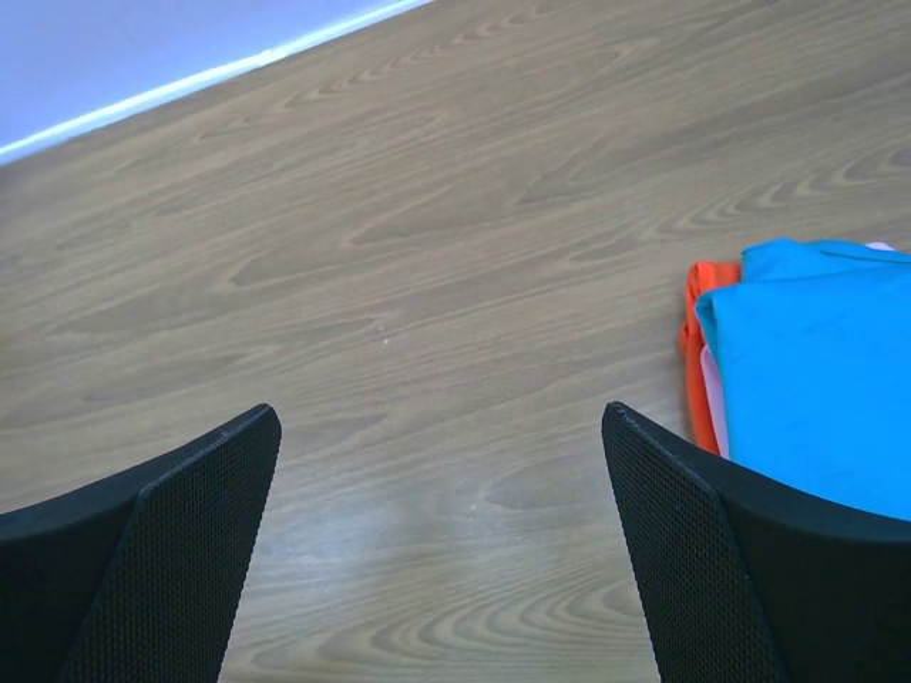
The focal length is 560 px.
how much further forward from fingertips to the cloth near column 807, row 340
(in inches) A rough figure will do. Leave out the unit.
3
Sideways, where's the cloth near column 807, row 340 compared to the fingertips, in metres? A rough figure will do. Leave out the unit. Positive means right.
0.16
